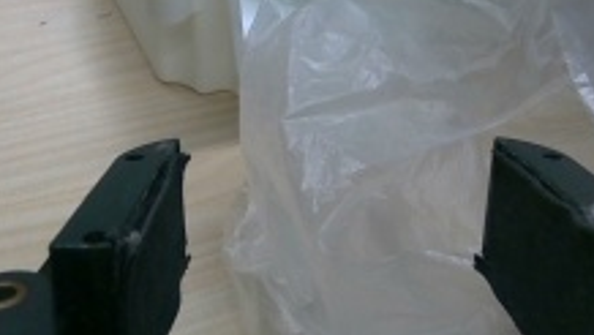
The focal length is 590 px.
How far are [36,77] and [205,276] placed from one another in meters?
0.140

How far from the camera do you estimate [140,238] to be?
0.247 feet

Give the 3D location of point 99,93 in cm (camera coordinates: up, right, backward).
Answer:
(3.6, -9.6, -28.3)

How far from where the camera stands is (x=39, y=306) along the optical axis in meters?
0.066

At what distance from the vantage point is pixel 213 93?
292 mm

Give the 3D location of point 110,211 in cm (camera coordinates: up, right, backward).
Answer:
(-0.6, -2.5, -7.8)

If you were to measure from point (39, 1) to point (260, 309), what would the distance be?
0.747ft

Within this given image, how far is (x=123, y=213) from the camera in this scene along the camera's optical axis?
0.253 feet

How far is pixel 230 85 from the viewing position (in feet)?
0.934

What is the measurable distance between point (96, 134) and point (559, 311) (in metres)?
0.227

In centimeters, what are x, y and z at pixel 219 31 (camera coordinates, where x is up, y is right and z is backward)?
(5.9, -3.3, -25.1)

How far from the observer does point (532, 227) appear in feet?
0.286

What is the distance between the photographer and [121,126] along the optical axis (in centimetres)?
27.2

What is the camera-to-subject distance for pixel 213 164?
263mm

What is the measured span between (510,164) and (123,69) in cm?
24.3

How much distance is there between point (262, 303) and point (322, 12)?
0.104 m

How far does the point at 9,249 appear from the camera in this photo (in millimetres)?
223

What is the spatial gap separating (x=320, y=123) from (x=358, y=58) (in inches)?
0.79
